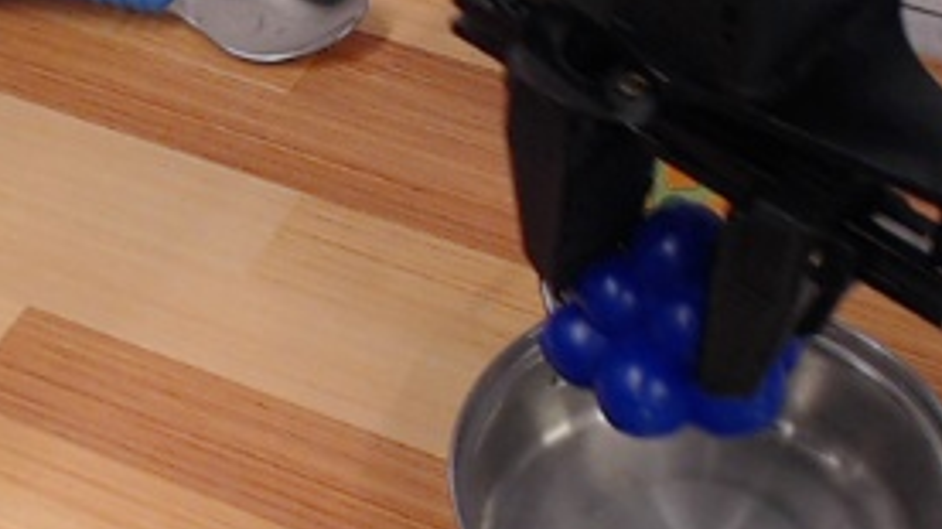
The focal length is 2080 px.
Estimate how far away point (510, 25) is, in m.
0.355
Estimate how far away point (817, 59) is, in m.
0.321
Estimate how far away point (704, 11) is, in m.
0.309
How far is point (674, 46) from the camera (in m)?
0.318
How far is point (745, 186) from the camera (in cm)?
33.5
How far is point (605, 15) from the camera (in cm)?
32.9
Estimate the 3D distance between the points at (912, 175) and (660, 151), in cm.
5.2
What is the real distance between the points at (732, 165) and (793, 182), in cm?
1.1
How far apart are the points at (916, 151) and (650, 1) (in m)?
0.045
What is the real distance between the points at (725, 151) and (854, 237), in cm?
2.5
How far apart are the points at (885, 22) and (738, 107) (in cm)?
3.1
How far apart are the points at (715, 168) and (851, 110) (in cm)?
3.1
